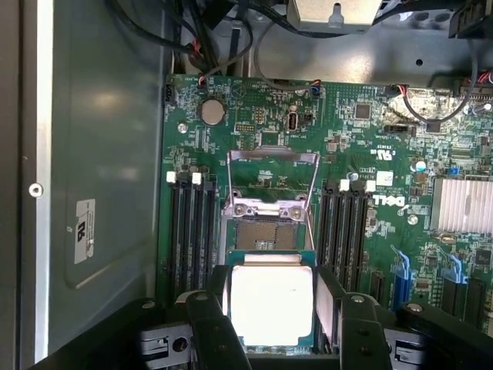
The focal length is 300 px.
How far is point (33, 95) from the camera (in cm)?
10.1
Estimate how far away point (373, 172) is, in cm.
24.7
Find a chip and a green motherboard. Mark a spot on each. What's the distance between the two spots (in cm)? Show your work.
Chip: pixel (363, 109), depth ~ 24.3 cm
Green motherboard: pixel (368, 152), depth ~ 24.6 cm
Difference across the image ~ 3.4 cm
Depth difference = 24.6 - 24.3 = 0.3 cm
Straight-line distance = sqrt(difference across the image**2 + depth difference**2) = sqrt(3.4**2 + 0.3**2) = 3.4 cm
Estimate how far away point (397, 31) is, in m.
0.251
